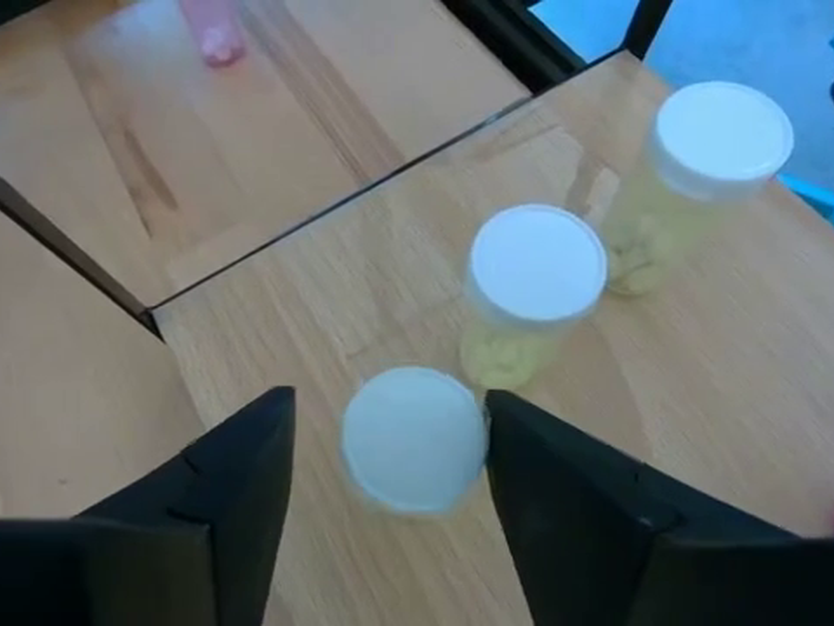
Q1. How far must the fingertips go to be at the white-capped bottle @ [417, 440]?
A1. About 1.1cm.

